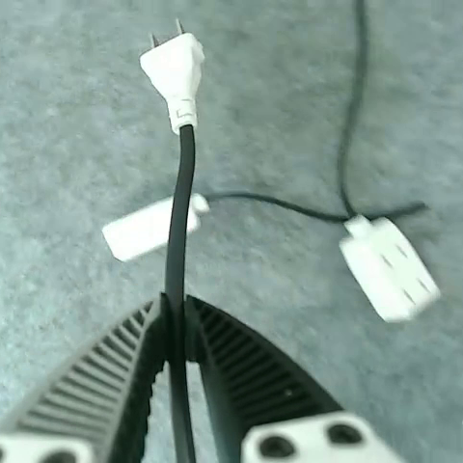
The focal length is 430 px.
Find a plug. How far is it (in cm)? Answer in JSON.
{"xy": [385, 264], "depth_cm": 23.2}
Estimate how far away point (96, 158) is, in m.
0.267
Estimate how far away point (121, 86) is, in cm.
26.4
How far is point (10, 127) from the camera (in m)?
0.271
